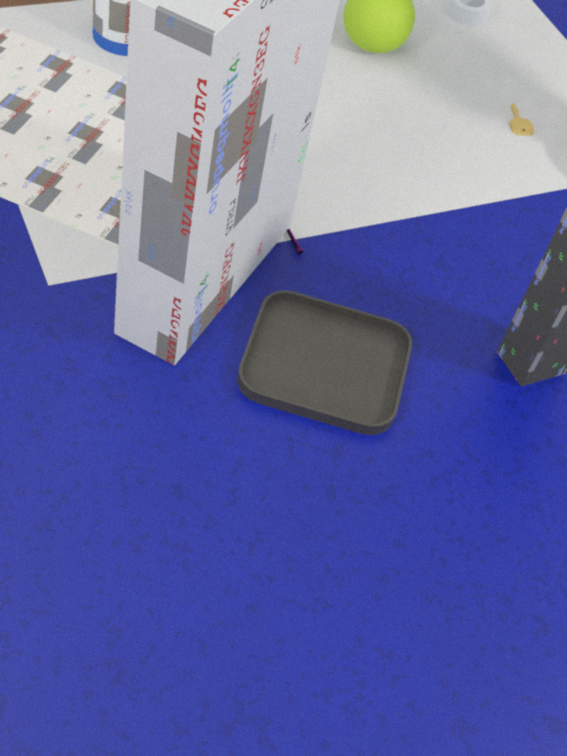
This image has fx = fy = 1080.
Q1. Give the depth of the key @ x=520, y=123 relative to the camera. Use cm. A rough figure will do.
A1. 111

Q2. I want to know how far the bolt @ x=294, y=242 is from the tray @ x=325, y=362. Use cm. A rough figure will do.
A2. 13

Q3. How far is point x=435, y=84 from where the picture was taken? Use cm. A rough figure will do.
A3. 114

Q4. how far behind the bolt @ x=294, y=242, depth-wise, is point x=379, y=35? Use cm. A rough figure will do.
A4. 16

